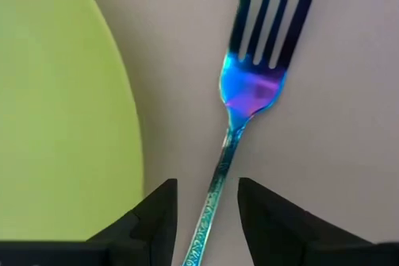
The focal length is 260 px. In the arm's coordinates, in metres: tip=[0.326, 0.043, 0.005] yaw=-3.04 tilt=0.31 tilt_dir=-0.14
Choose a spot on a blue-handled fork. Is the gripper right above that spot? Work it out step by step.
Blue-handled fork: at (232, 135)
Going straight down, the gripper lands at: (207, 187)
Offset right in the picture ≈ 0.009 m
Offset up in the picture ≈ 0.022 m
Picture right, in the arm's axes = (cos(yaw), sin(yaw)) = (cos(-3.04), sin(-3.04)) = (-0.995, -0.101)
Picture up, in the arm's axes = (-sin(yaw), cos(yaw)) = (0.101, -0.995)
Move = offset right × picture right + offset up × picture up = 0.009 × (-0.995, -0.101) + 0.022 × (0.101, -0.995) = (-0.007, -0.023) m
New position = tip + move = (0.326, 0.043) + (-0.007, -0.023) = (0.319, 0.020) m
Length of the move = √((-0.007)² + (-0.023)²) = 0.024 m
Lined up (within 0.02 m)? 0.024 ≥ 0.02, so no
